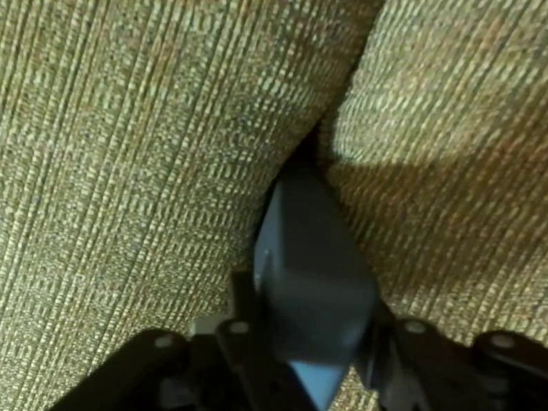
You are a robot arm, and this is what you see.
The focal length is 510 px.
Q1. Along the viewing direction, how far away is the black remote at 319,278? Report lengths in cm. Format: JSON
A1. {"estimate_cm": 14}

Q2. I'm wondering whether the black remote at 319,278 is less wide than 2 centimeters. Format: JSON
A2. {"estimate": false}

